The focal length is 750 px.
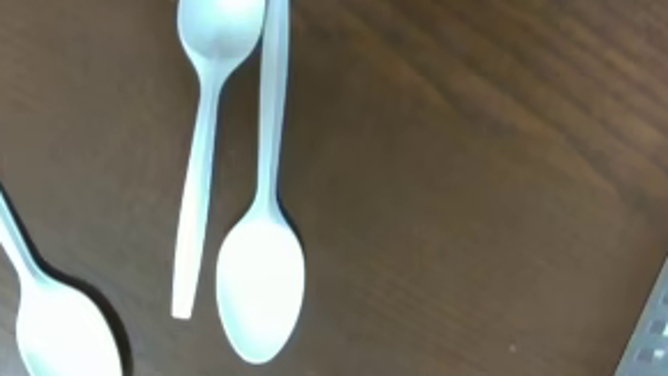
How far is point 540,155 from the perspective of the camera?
361mm

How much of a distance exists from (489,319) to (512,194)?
57 mm

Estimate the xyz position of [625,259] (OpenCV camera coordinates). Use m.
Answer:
(0.129, 0.033, 0.366)

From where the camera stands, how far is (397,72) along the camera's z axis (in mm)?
348

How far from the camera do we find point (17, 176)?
0.304 m

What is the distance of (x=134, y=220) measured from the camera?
0.315 meters

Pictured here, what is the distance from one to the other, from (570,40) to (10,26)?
254 millimetres

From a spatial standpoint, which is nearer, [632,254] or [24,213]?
[24,213]

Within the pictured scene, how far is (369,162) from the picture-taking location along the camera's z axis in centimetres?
34.2

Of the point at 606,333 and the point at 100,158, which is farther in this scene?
the point at 606,333

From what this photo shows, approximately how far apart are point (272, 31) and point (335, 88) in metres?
0.038

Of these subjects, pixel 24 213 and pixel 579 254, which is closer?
pixel 24 213

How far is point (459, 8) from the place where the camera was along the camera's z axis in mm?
357

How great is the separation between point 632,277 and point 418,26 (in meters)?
0.149

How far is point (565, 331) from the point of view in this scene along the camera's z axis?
357 millimetres

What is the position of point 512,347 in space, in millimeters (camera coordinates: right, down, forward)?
(77, 71, 350)

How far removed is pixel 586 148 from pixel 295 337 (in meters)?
0.158

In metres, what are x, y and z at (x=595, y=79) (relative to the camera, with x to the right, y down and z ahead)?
(0.117, -0.049, 0.370)

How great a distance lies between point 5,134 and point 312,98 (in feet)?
0.445

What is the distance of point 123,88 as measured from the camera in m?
0.318

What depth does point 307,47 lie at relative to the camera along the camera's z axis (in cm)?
33.9
